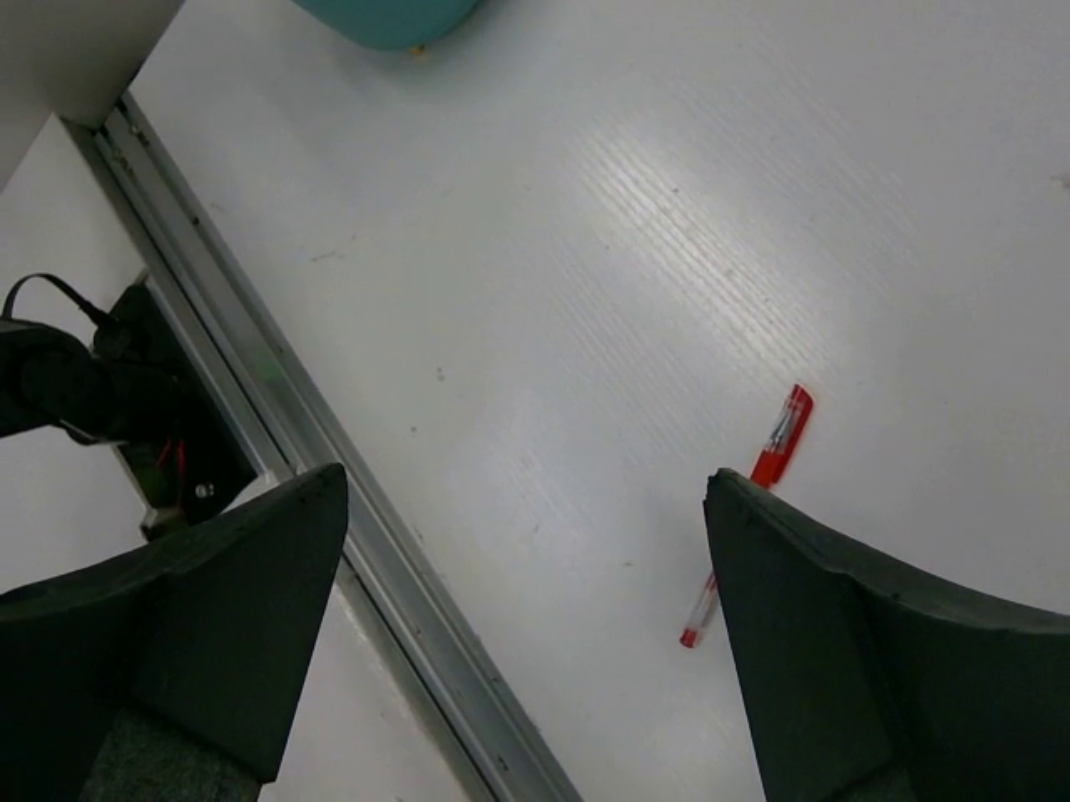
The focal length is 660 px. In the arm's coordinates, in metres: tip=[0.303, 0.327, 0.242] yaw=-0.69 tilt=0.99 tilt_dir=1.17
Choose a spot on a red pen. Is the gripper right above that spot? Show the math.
Red pen: pixel (774, 458)
Going straight down, the gripper lands at: (705, 456)
Offset right in the picture ≈ 0.035 m
Offset up in the picture ≈ -0.001 m
Picture right, in the arm's axes = (cos(yaw), sin(yaw)) = (cos(-0.69), sin(-0.69)) = (0.771, -0.637)
Picture up, in the arm's axes = (-sin(yaw), cos(yaw)) = (0.637, 0.771)
Move = offset right × picture right + offset up × picture up = 0.035 × (0.771, -0.637) + (-0.001) × (0.637, 0.771) = (0.026, -0.023) m
Target = tip + move = (0.303, 0.327) + (0.026, -0.023) = (0.329, 0.304) m
Length of the move = √(0.026² + (-0.023)²) = 0.035 m
Lined up (within 0.02 m)? 0.035 ≥ 0.02, so no
